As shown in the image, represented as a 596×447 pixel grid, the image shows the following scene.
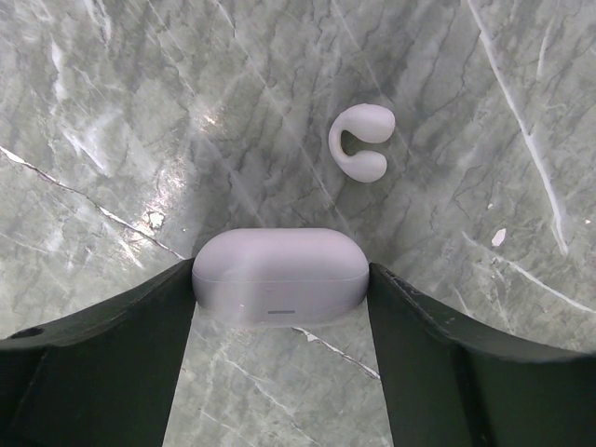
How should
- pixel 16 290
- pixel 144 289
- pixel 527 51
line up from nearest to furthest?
pixel 144 289
pixel 527 51
pixel 16 290

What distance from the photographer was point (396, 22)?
0.126 meters

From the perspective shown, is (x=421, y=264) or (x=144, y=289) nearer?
(x=144, y=289)

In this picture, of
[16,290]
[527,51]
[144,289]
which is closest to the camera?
[144,289]

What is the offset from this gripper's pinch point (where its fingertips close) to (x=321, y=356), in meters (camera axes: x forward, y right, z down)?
(0.021, 0.018, 0.043)

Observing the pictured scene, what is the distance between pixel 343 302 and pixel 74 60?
127mm

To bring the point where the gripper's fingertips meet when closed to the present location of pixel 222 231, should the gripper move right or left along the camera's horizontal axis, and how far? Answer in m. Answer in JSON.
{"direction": "left", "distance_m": 0.024}

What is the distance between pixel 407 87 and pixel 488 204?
0.059 metres

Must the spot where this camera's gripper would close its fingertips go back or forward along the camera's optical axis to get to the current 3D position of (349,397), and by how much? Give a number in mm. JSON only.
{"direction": "forward", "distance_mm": 30}

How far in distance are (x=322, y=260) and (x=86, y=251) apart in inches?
3.86

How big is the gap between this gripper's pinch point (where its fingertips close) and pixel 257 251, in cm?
2.5

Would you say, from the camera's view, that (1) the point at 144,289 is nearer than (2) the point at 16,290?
Yes

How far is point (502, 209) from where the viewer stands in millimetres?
150

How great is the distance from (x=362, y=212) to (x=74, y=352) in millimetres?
110

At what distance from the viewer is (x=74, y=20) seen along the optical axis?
0.399 ft

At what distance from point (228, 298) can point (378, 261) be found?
0.216ft

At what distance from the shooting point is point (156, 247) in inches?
5.88

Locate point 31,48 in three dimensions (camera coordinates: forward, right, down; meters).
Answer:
(0.124, -0.091, -0.061)

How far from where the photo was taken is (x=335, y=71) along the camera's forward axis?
130 mm

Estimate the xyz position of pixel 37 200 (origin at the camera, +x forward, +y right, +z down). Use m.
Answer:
(0.141, -0.101, -0.010)

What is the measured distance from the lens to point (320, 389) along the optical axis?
0.177 m

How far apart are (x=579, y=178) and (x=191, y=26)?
161mm

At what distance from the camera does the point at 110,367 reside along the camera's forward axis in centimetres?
7.9

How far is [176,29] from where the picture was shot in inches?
4.88

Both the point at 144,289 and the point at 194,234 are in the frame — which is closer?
the point at 144,289

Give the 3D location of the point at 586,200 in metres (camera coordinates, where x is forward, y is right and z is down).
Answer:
(0.150, 0.121, -0.010)

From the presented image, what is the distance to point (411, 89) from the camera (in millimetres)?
133
